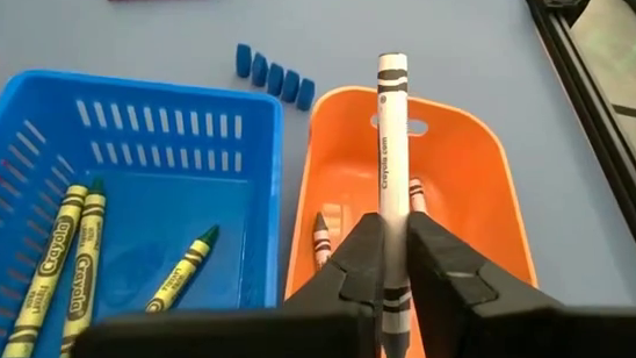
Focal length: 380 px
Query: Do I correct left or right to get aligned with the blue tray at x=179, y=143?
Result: left
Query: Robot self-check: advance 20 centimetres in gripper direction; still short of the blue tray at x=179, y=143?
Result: no
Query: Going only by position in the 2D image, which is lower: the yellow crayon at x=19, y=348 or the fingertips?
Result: The yellow crayon at x=19, y=348 is lower in the 2D image.
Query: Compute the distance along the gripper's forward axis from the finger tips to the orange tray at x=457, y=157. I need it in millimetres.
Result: About 117 millimetres.
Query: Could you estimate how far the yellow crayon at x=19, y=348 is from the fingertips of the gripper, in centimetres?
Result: Roughly 15.3 centimetres.
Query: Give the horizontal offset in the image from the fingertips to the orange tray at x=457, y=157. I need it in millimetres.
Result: Roughly 48 millimetres right.
